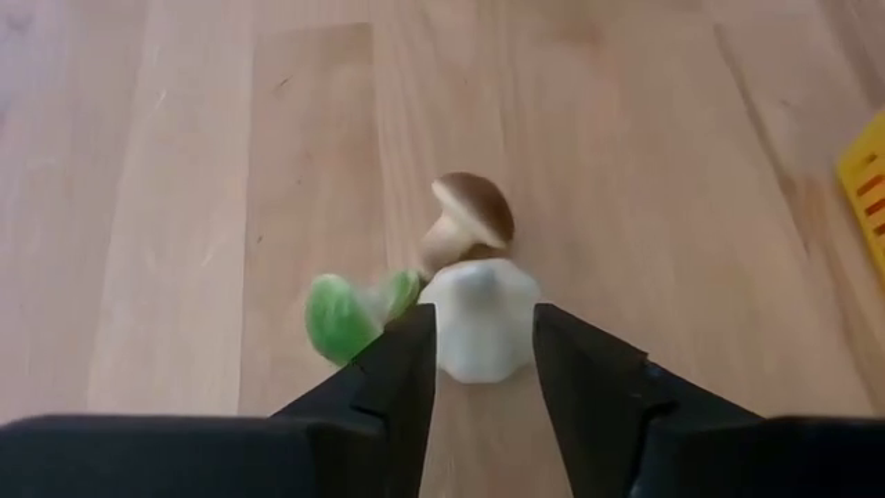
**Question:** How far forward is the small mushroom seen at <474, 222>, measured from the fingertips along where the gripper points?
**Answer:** 3 cm

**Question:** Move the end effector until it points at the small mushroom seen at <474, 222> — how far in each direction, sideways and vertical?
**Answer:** left by 0 cm; up by 2 cm

